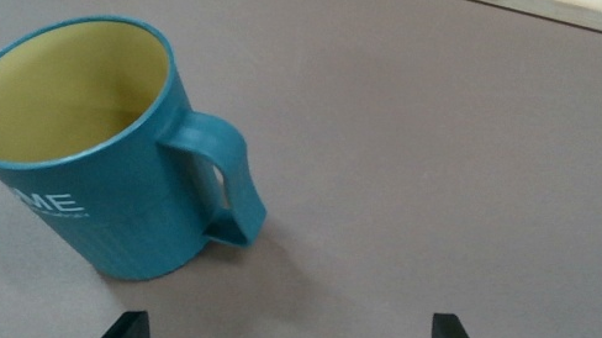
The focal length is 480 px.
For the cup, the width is 7.8 centimetres.
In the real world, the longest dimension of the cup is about 12.8 centimetres.
